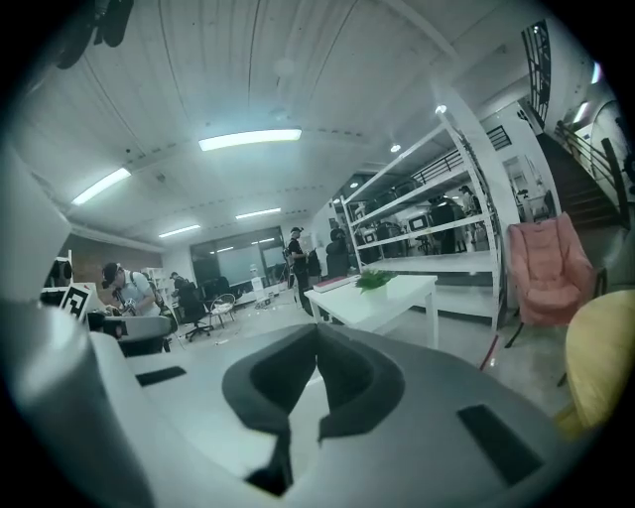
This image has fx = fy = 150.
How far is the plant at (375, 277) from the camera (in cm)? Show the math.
True span ≈ 15.6 cm
Opposite edges: (355, 284), (391, 272)
Apparent span = √((391 - 355)² + (284 - 272)²) = 38 px
Distance from the camera = focal length × true span / apparent span = 150 × 15.6 / 38 = 61.6 cm
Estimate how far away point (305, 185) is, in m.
3.527
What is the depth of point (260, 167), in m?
2.385
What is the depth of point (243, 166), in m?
2.207
